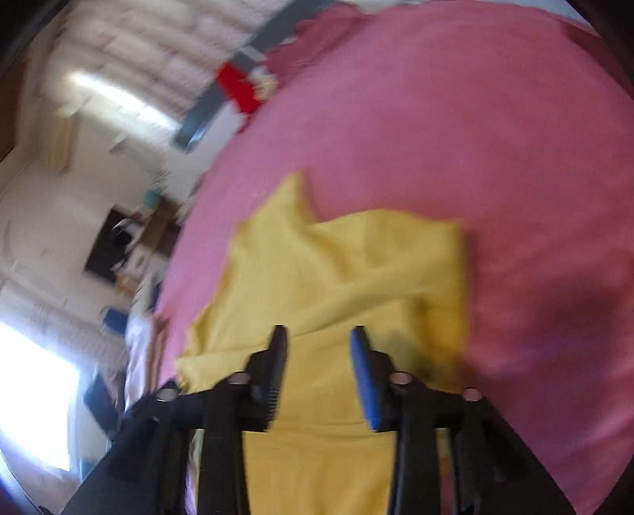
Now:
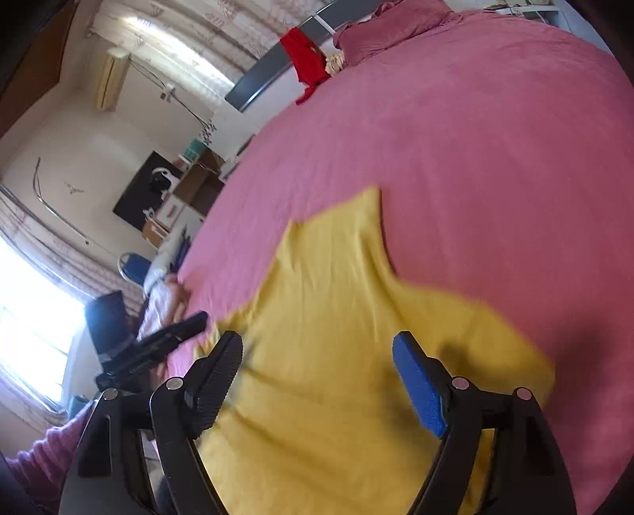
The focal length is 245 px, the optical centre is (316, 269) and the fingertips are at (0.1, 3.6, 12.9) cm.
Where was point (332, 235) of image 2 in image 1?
[270, 220]
